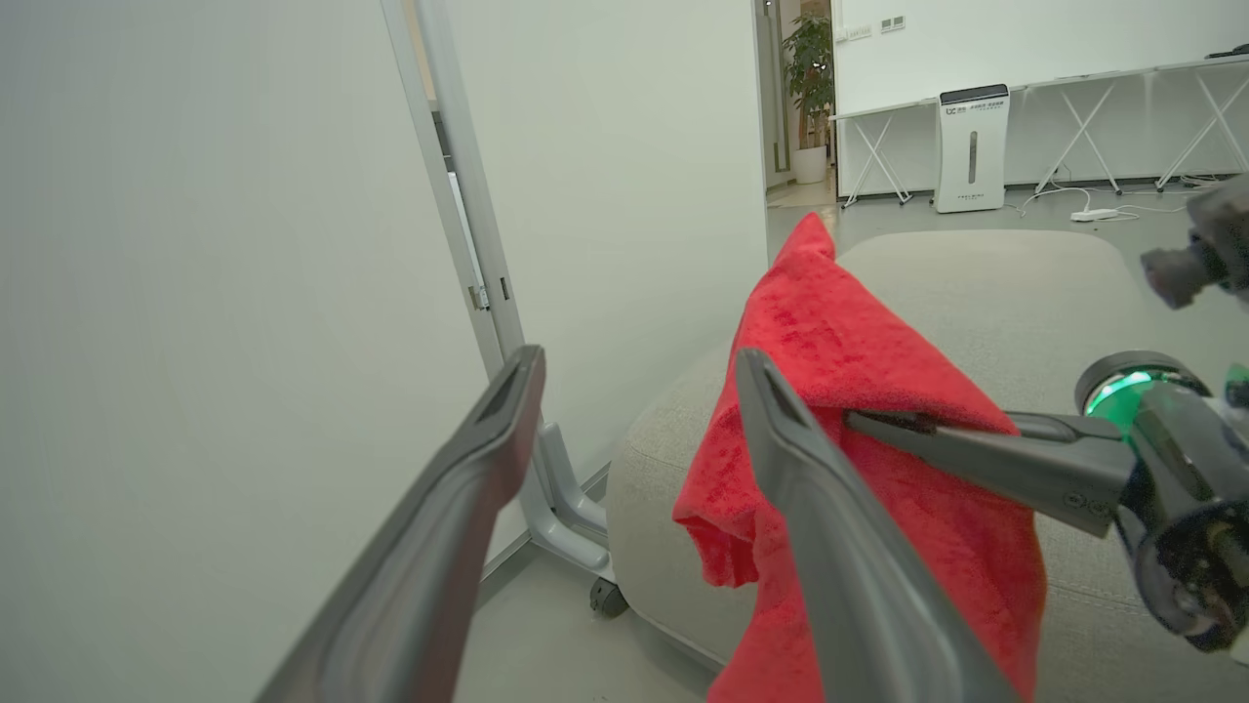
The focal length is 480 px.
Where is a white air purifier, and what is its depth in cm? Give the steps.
Position in the image: (973, 108)
Edges: (969, 210), (974, 88)
Apparent size = √((974 - 969)² + (210 - 88)²) = 122 px
Physical size ≈ 62.8 cm
Depth = focal length × physical size / apparent size = 480 × 62.8 / 122 = 247.1 cm
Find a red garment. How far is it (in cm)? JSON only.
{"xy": [856, 362], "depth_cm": 15.4}
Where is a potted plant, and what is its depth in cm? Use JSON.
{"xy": [817, 45], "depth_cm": 382.5}
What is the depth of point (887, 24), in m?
2.942
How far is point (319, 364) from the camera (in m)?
0.520
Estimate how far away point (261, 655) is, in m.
0.491
